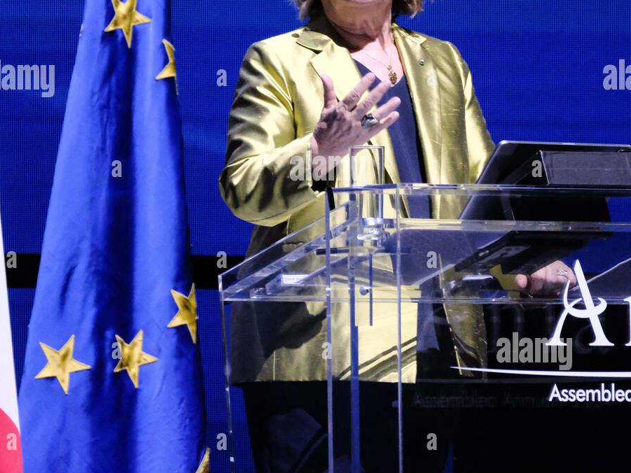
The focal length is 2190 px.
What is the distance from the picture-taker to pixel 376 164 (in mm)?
4154

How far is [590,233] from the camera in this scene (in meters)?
3.95

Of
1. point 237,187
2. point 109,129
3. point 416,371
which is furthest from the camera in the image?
point 109,129

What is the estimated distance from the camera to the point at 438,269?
156 inches

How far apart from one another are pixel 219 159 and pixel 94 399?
4.05 ft

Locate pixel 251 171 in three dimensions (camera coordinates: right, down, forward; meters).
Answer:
(-0.16, -0.16, 5.39)

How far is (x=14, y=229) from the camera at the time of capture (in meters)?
7.05

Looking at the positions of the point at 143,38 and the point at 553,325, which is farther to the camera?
the point at 143,38

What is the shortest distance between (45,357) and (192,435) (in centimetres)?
48

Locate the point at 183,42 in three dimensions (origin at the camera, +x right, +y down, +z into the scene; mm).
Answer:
(-437, -641, 7232)

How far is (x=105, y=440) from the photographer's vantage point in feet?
20.7

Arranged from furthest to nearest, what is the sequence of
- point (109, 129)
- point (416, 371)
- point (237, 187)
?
point (109, 129) > point (237, 187) > point (416, 371)

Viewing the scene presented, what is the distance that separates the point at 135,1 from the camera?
21.6 ft

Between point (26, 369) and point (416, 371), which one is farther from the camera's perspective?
point (26, 369)

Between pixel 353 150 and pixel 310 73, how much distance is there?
1968mm

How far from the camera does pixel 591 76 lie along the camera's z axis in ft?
23.9

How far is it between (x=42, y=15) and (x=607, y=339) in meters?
3.50

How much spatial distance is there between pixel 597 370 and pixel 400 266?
435 mm

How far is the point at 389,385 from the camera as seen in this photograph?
395 centimetres

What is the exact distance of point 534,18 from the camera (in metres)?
7.34

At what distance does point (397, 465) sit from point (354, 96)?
3.27 ft

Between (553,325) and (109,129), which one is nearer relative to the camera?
(553,325)

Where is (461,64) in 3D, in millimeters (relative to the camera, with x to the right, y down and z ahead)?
(423, -501, 6358)
